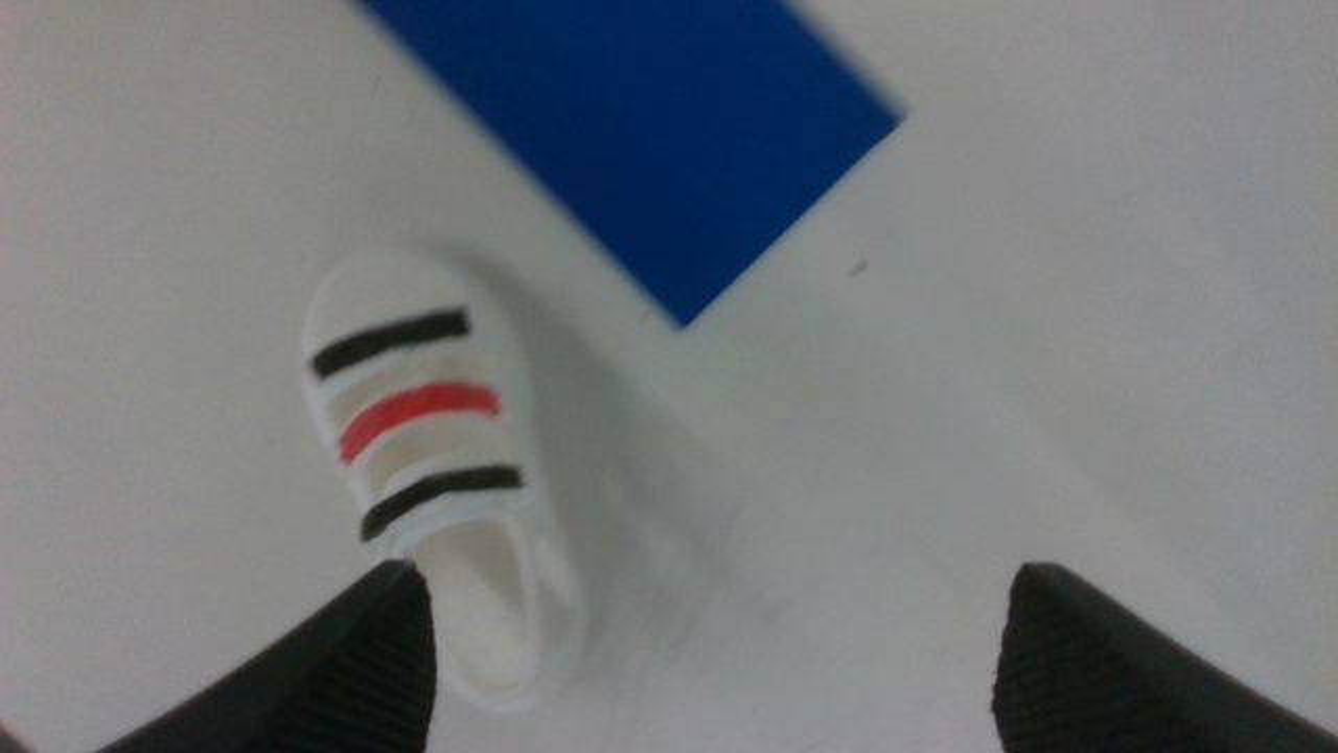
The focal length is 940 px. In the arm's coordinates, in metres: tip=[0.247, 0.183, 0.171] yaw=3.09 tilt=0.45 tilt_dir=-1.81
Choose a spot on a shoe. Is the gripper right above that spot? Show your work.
Shoe: pixel (429, 480)
Going straight down, the gripper lands at: (644, 531)
Offset right in the image ≈ -0.053 m
Offset up in the image ≈ 0.016 m
Image right, in the arm's axes = (cos(yaw), sin(yaw)) = (cos(3.09), sin(3.09)) = (-0.999, 0.052)
Image up, in the arm's axes = (-sin(yaw), cos(yaw)) = (-0.052, -0.999)
Move = offset right · image right + offset up · image up = -0.053 · (-0.999, 0.052) + 0.016 · (-0.052, -0.999) = (0.052, -0.019) m
New position = tip + move = (0.247, 0.183) + (0.052, -0.019) = (0.299, 0.164) m
Length of the move = √(0.052² + (-0.019)²) = 0.055 m
Lined up (within 0.02 m)? 0.055 ≥ 0.02, so no
